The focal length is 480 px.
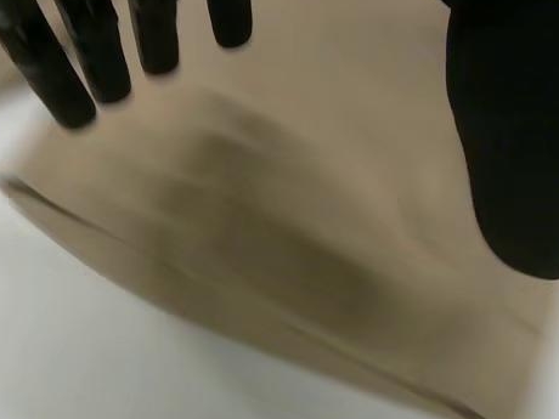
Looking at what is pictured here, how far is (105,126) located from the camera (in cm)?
30.5

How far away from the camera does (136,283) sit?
0.851 ft

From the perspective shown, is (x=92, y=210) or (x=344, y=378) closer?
(x=344, y=378)

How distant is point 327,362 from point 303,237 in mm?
63

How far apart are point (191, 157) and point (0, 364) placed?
0.156m

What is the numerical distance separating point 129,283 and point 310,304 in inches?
4.02

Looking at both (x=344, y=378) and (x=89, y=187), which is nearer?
(x=344, y=378)

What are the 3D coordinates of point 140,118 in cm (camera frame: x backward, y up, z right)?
(-30.1, 5.9, -8.9)

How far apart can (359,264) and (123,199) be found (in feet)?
0.463

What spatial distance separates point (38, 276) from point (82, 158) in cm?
7.9

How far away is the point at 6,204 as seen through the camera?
0.293 metres

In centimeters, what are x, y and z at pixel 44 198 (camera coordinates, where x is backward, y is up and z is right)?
(-29.1, 0.7, -14.9)

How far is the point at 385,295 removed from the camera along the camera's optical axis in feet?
0.758

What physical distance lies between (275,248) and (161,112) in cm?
12.2

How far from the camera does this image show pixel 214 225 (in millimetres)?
260

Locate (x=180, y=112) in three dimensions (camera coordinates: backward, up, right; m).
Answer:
(-0.296, 0.061, -0.062)

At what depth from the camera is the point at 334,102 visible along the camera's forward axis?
27.9 cm

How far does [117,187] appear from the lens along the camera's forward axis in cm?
28.2

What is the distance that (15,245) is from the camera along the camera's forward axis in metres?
0.277

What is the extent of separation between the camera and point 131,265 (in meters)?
0.264
